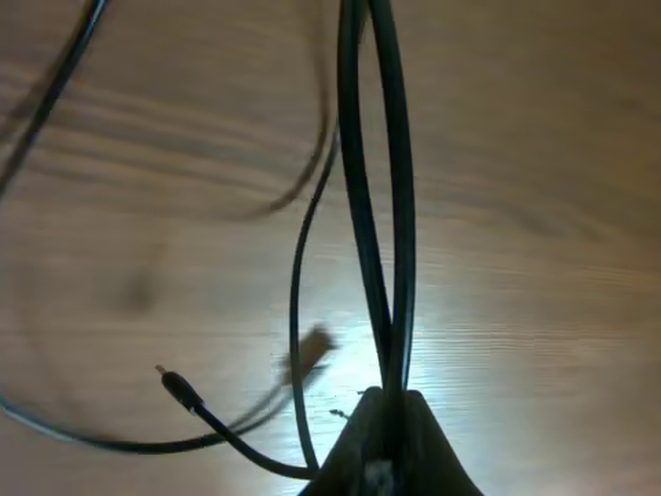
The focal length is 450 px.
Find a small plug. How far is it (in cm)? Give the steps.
Position in the image: (174, 383)
Edge pixels: (157, 366), (197, 406)
Span in the image = sqrt((197 - 157)^2 + (406 - 366)^2) = 57 px
Physical span ≈ 2.8 cm
Depth = focal length * physical span / span in the image = 450 * 2.8 / 57 = 22.1 cm
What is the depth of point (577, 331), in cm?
32.0
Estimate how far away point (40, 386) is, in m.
0.191
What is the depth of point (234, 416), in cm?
23.2
